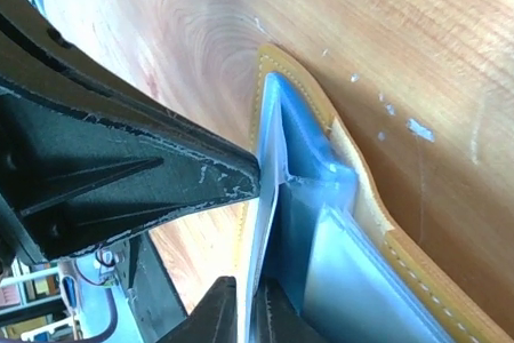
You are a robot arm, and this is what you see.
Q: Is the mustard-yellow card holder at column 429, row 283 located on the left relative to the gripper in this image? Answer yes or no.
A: no
